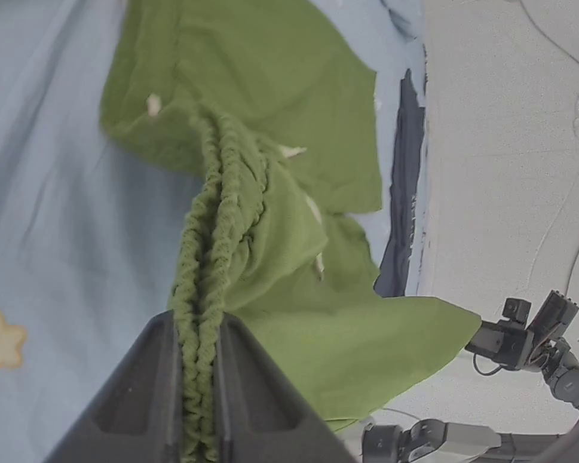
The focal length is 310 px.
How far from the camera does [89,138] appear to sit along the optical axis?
152mm

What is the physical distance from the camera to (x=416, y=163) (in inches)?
33.87

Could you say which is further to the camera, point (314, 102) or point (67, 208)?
point (314, 102)

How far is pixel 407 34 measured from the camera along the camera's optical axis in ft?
2.679

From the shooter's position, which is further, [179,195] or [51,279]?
[179,195]

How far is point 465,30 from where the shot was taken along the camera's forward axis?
1045 millimetres

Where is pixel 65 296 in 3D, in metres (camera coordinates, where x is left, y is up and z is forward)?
(0.128, -0.046, 0.155)

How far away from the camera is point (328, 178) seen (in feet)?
1.249

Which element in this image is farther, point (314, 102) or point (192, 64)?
point (314, 102)

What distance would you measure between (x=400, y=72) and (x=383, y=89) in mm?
209

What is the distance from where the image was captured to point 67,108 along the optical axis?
0.448 feet

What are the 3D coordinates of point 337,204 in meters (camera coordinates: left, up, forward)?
(-0.063, 0.034, 0.415)

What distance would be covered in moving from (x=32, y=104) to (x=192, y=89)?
0.360 feet

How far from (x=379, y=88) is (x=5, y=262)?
2.236ft

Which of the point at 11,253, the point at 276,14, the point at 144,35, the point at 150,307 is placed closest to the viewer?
the point at 11,253

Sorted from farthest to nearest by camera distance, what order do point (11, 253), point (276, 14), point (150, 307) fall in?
point (276, 14), point (150, 307), point (11, 253)

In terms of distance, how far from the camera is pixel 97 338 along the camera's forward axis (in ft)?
0.581

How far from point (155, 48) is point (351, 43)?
0.432m

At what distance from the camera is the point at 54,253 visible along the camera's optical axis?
0.146 m

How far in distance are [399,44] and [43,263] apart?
982mm

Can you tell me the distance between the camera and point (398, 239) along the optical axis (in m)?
0.716

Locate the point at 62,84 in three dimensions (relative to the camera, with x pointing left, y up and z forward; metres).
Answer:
(0.127, 0.080, 0.130)

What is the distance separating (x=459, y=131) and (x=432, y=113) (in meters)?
0.126
